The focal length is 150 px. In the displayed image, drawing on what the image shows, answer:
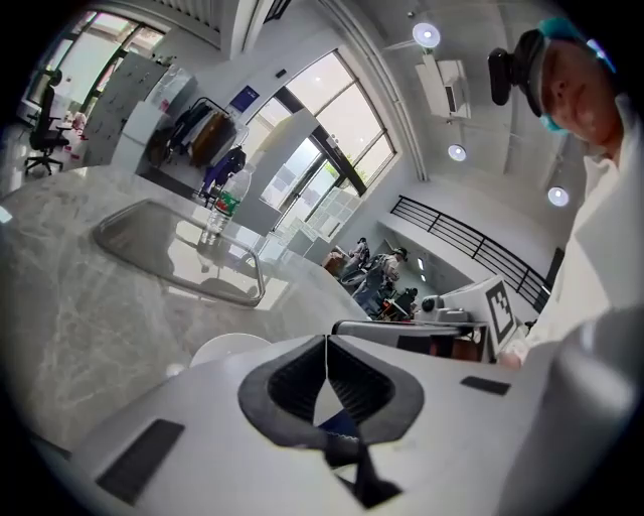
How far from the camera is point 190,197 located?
77.51 inches

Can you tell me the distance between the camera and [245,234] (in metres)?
0.552

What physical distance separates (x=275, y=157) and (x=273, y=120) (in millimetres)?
2008

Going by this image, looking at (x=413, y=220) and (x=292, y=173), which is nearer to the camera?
(x=292, y=173)

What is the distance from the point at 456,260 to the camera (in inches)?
126.20

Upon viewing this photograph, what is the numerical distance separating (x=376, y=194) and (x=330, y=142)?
2068 millimetres

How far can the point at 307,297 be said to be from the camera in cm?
48.3

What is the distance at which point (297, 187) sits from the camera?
11.035ft

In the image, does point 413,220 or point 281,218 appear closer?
point 281,218

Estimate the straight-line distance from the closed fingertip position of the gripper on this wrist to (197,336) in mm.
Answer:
189

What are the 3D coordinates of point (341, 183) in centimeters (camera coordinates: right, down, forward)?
(48.2, -205.7, 390.7)

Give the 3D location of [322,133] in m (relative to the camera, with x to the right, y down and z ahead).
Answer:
(-0.035, -2.840, 2.870)

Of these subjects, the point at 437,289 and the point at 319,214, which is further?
the point at 437,289

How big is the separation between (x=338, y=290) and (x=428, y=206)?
16.672 ft

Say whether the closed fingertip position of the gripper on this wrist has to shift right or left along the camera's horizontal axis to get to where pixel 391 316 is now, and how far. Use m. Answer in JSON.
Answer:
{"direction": "right", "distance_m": 1.331}

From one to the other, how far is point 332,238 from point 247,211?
180.8 cm

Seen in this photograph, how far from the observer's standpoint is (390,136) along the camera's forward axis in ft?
12.085

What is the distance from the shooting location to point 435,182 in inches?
166.55

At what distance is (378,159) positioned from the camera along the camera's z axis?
410.1 centimetres

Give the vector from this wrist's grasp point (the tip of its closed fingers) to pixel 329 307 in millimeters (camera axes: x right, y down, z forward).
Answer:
(12, 123, 419)

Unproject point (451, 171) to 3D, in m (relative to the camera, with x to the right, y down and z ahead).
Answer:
(4.411, -3.020, 3.918)

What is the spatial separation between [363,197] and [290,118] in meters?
3.250

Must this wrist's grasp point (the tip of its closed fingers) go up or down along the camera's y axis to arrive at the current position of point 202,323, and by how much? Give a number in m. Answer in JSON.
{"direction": "down", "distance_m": 0.040}

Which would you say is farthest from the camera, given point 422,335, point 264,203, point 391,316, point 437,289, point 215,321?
point 437,289

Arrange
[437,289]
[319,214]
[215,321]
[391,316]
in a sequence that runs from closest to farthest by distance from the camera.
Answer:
1. [215,321]
2. [391,316]
3. [319,214]
4. [437,289]

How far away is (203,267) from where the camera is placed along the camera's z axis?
26.3cm

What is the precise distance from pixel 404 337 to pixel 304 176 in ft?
12.437
